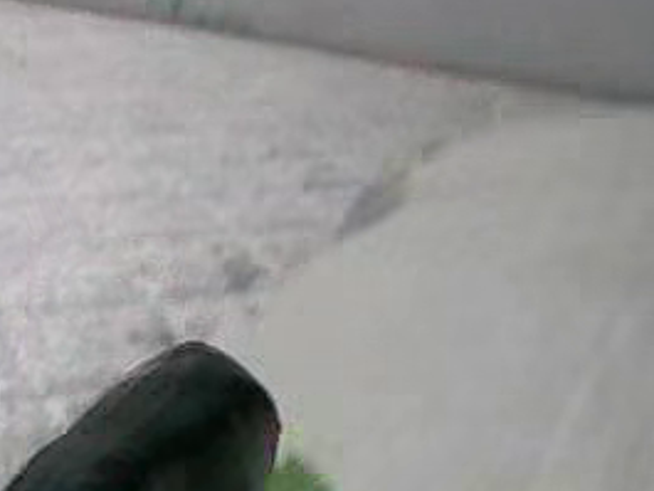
### distance camera pixel (489, 257)
Answer in a sentence.
The estimated depth of pixel (489, 257) from the camera is 32.4 cm.

### distance camera pixel (55, 487)
Answer in a sentence.
The estimated depth of pixel (55, 487) from the camera is 7.1 cm.

### distance camera pixel (75, 228)
Answer in a sentence.
The estimated depth of pixel (75, 228) from the camera is 74.9 cm.

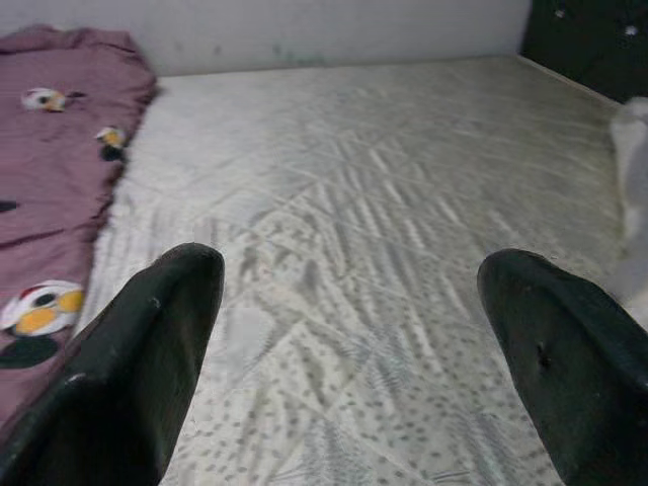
### distance camera pixel (632, 24)
Answer in a sentence.
The estimated depth of pixel (632, 24) from the camera is 100.1 cm.

### distance camera pixel (26, 171)
Answer in a sentence.
The estimated depth of pixel (26, 171) from the camera is 76.1 cm.

### distance camera pixel (278, 376)
Answer in a sentence.
The estimated depth of pixel (278, 376) from the camera is 44.8 cm.

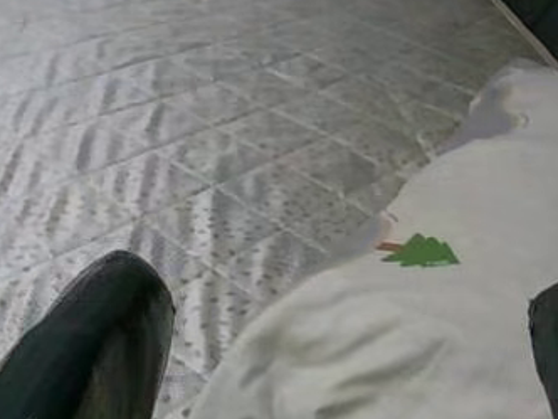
### distance camera pixel (36, 286)
Answer in a sentence.
The estimated depth of pixel (36, 286) from the camera is 57.5 cm.

### distance camera pixel (195, 153)
Answer in a sentence.
The estimated depth of pixel (195, 153) from the camera is 77.8 cm.

### distance camera pixel (340, 9)
Answer in a sentence.
The estimated depth of pixel (340, 9) from the camera is 121.5 cm.

